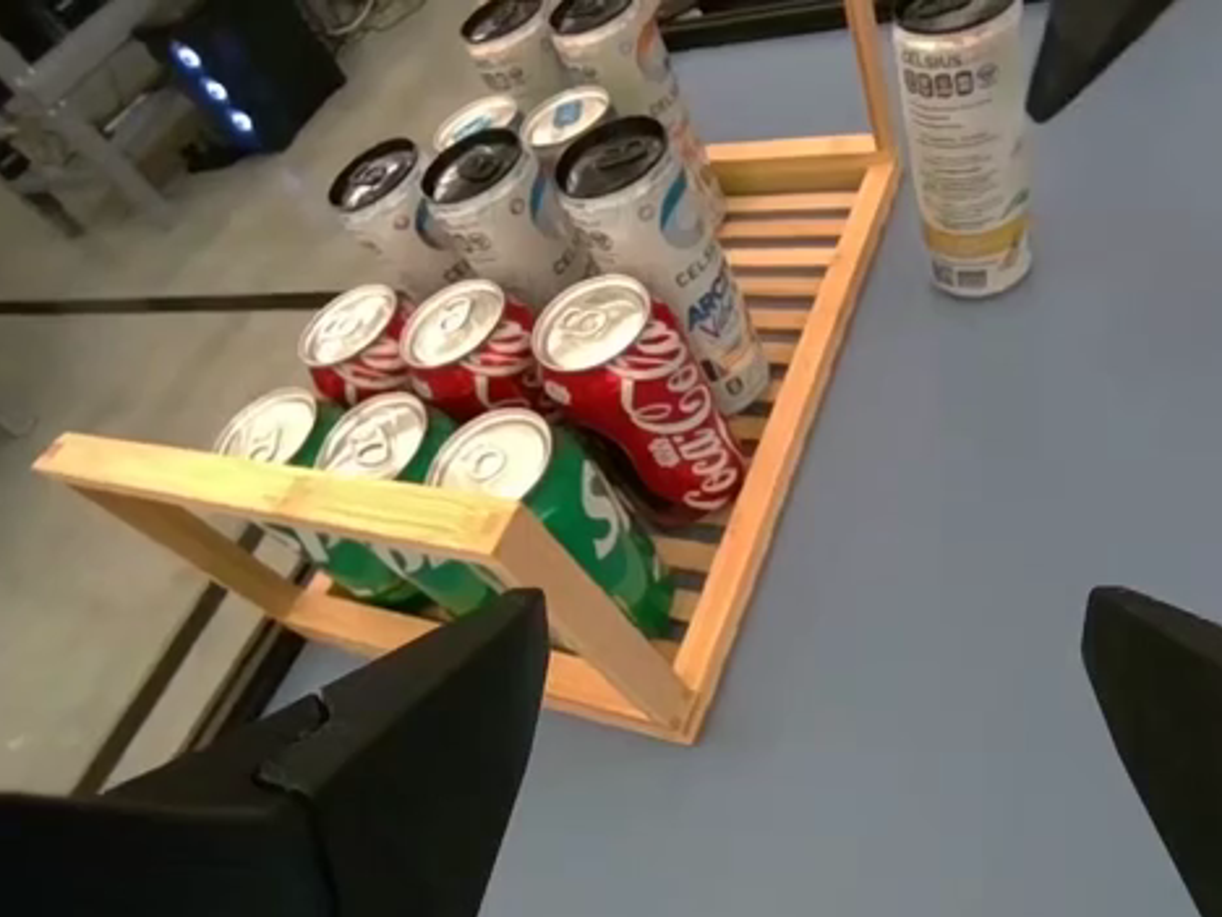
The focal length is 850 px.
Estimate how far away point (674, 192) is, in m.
0.35
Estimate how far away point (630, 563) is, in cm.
34.2
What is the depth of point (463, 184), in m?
0.38
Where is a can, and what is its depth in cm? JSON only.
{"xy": [954, 37], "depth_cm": 34.3}
